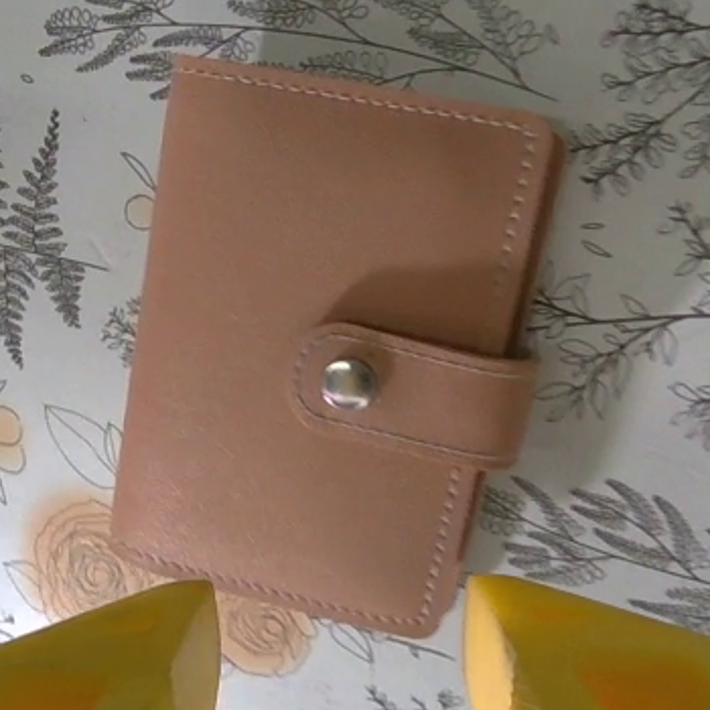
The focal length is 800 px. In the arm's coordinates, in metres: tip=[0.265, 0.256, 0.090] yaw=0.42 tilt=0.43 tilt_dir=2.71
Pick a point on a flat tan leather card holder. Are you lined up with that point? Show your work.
Flat tan leather card holder: pixel (287, 236)
Spot straight below the gripper: (427, 467)
Gap right in the picture ≈ -0.025 m
Gap up in the picture ≈ 0.043 m
Picture right, in the arm's axes = (cos(yaw), sin(yaw)) = (cos(0.42), sin(0.42)) = (0.913, 0.408)
Picture up, in the arm's axes = (-sin(yaw), cos(yaw)) = (-0.408, 0.913)
Move = gap right · picture right + gap up · picture up = -0.025 · (0.913, 0.408) + 0.043 · (-0.408, 0.913) = (-0.040, 0.029) m
New position = tip + move = (0.265, 0.256) + (-0.040, 0.029) = (0.225, 0.285) m
Distance to move = √((-0.040)² + 0.029²) = 0.049 m
Lined up (within 0.02 m)? 0.049 ≥ 0.02, so no
